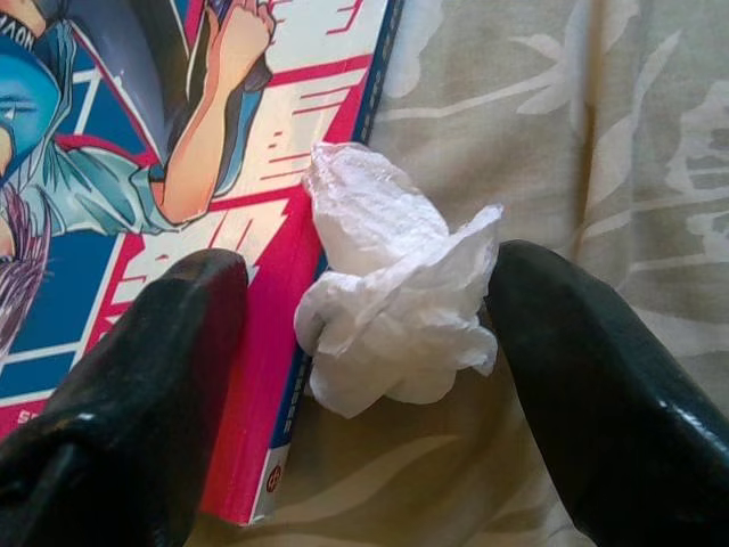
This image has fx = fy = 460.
the depth at the surface at x=341, y=38 in millimeters? No need to be exact. Return JSON.

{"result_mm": 117}

Compare the depth of the surface at x=466, y=327 and the surface at x=84, y=75; which is closer to the camera? Return JSON.

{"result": "surface at x=466, y=327"}

How far are the surface at x=689, y=108 and the crumpled white tissue at x=393, y=292 from each other in millimeters? No need to be exact. Return JSON.

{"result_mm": 83}

Of the two, the surface at x=169, y=56 and the crumpled white tissue at x=393, y=292, which one is farther back? Return JSON.

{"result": "surface at x=169, y=56"}

Find the depth of the surface at x=101, y=157. In millimeters, please. No need to be exact. Return JSON.

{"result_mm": 120}

Tell me how far into the scene the surface at x=689, y=108 sits, measured from the camera. In millimeters, please. No need to be exact. Return JSON.

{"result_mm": 102}

what is distance between the surface at x=466, y=327 and the surface at x=84, y=75
In millimeters, please. No need to be exact. Return JSON.

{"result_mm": 120}

How far is the surface at x=630, y=95 from where the picture was taken in millimeters? No need to be exact. Return JSON.

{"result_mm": 103}

